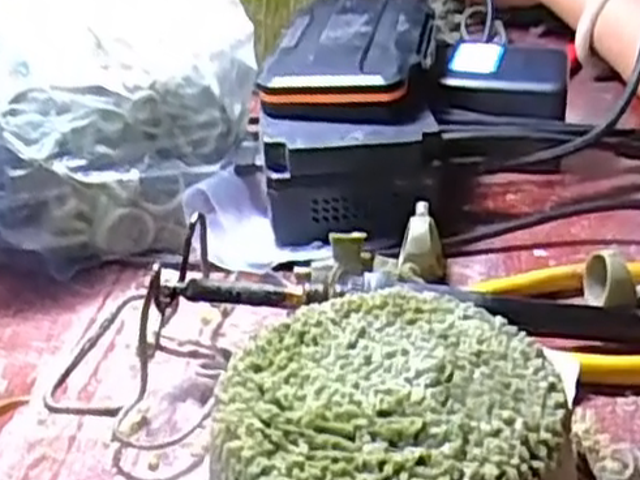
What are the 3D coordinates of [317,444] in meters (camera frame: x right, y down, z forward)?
(-0.001, 0.055, 0.236)

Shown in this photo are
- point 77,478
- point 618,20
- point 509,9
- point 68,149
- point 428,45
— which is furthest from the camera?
point 509,9

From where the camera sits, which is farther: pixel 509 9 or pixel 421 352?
pixel 509 9

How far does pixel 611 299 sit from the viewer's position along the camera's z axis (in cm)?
33.8

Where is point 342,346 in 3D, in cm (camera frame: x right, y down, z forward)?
(0.7, 3.3, 26.8)

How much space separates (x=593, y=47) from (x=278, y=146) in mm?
253

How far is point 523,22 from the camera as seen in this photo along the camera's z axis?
63.1cm

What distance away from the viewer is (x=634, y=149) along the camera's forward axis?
44.3 cm

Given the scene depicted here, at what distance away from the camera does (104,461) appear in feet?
0.97

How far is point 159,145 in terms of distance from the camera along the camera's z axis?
405 mm

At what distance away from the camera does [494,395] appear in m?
0.25

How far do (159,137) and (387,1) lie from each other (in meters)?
0.15

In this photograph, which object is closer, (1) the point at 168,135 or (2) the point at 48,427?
(2) the point at 48,427

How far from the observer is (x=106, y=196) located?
0.39 meters

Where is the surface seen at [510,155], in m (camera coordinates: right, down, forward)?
(0.090, -0.040, 0.414)

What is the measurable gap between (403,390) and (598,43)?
0.36 meters

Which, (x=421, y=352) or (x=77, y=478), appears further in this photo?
(x=77, y=478)

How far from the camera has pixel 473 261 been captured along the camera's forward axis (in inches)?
15.25

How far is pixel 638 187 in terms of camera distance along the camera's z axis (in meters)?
0.44

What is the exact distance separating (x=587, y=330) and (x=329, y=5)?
242 mm

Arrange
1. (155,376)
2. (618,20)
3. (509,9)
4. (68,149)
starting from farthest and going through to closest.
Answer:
(509,9) > (618,20) > (68,149) > (155,376)

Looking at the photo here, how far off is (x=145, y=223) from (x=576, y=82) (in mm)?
308

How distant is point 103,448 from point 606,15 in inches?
15.24
